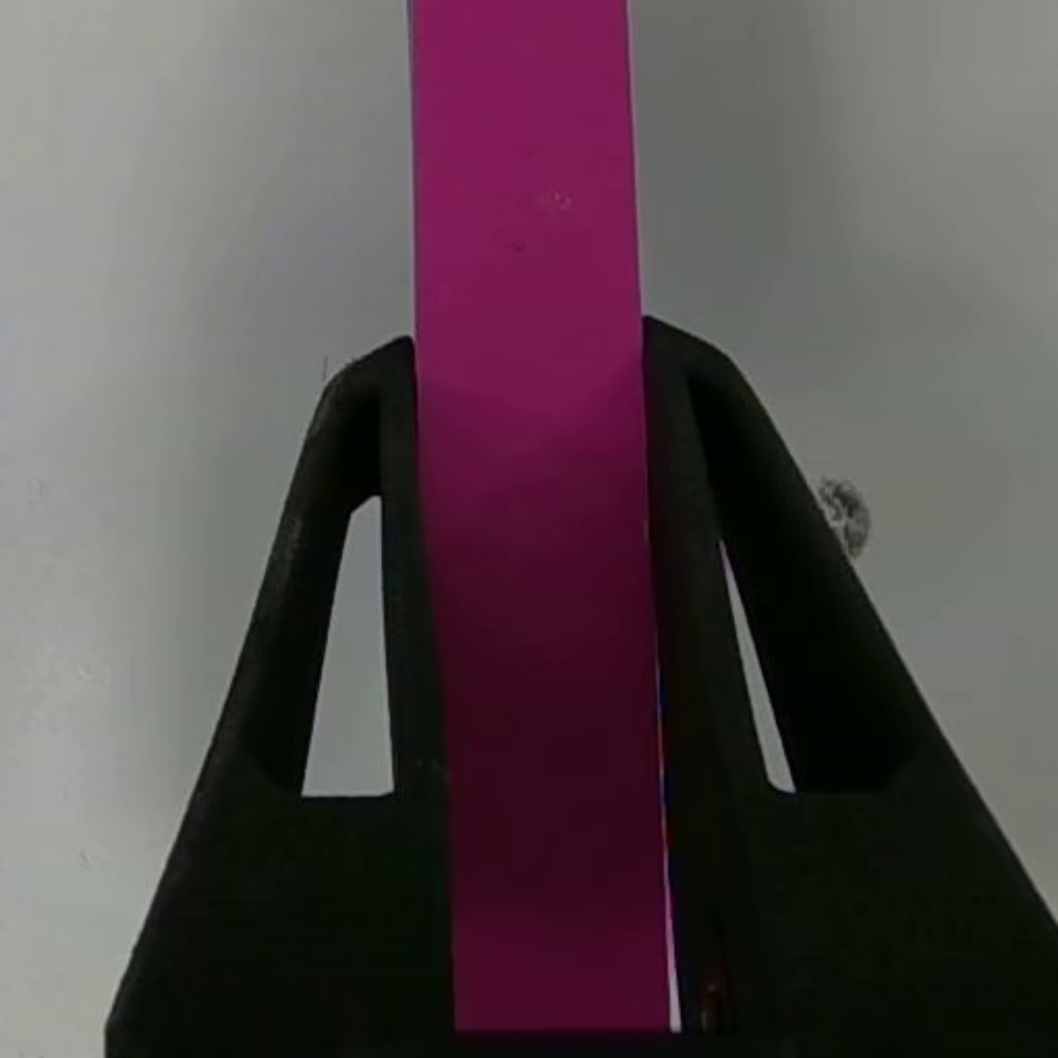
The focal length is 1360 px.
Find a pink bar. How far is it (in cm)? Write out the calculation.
Pixel: (525, 299)
Opposite edges: (417, 398), (645, 386)
Span in the image = sqrt((645 - 417)**2 + (398 - 386)**2) = 228 px
True span ~ 2.1 cm
Distance = focal length * true span / span in the image = 1360 * 2.1 / 228 = 12.5 cm
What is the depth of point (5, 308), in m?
0.154
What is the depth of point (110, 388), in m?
0.153
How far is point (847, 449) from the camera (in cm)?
14.9
